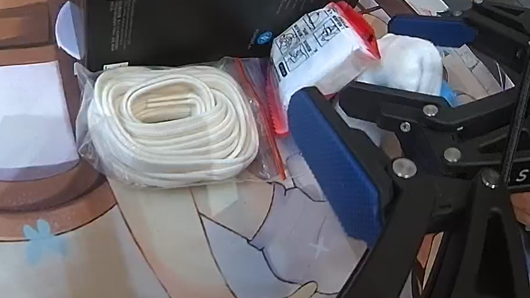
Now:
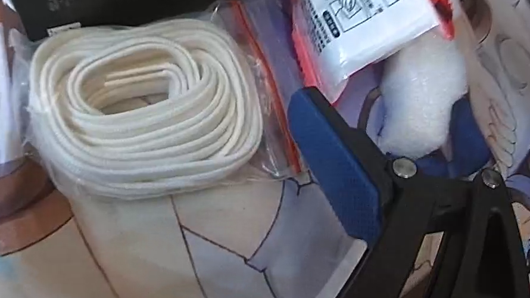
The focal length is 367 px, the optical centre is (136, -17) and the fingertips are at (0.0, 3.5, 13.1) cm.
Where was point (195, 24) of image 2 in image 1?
[210, 70]
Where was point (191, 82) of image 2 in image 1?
[208, 107]
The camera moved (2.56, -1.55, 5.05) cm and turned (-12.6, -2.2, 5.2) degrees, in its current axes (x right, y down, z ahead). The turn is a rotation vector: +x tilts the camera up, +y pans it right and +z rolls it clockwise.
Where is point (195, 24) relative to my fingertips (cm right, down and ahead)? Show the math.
Match in image 1: (210, 70)
Lens distortion: small
Corrected for the turn = (210, 70) rotated by (12.6, 2.2, -5.2) degrees = (227, -19)
Disparity in y = -19 - 24 = -43 px
Pixels from centre = -19 - (-17) = -2 px
Depth = (focal length * move down - pixels from centre * move ahead) / disparity = (367 * (-1.55) - (-2) * 5.05) / (-43) = (-568.85 - (-10.1)) / (-43) = -558.75 / (-43) = 13.0 cm
Right of the camera = (x - centre x) * depth / focal length = (195 - 136) * 13.0 / 367 = 2.1 cm
Down from the camera = (y - centre y) * depth / focal length = (24 - (-17)) * 13.0 / 367 = 1.5 cm
From the fingertips = (right, down, depth) - fingertips = (2.1, 1.5, 13.0) - (0.0, 3.5, 13.1) = (2.1, -2.0, -0.1) cm
Would closing now pinch that exact spot? no
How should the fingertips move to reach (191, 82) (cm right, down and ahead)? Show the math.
Match in image 1: (208, 107)
Lens distortion: too large to triangulate
Depth ~ 11.9 cm
Right of the camera = (x - centre x) * depth / focal length = (191 - 136) * 11.9 / 367 = 1.8 cm
Down from the camera = (y - centre y) * depth / focal length = (82 - (-17)) * 11.9 / 367 = 3.2 cm
From the fingertips = (right, down, depth) - fingertips = (1.8, 3.2, 11.9) - (0.0, 3.5, 13.1) = (1.8, -0.3, -1.2) cm
Would closing now pinch that exact spot? yes
